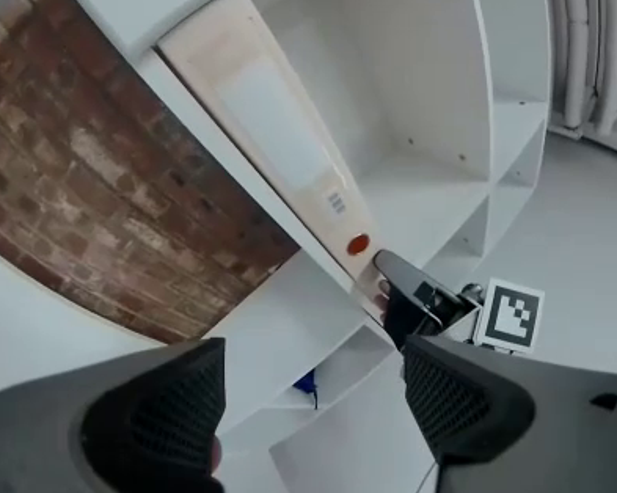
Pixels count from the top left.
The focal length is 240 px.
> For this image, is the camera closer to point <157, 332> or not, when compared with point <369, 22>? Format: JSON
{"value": false}
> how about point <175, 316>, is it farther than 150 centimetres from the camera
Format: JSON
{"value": false}
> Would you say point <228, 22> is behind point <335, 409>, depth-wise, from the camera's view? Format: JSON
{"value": false}
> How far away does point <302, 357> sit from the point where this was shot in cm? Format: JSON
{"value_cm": 39.3}
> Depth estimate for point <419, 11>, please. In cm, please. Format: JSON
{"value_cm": 20.5}
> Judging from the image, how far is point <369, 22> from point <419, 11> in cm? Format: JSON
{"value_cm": 10.1}
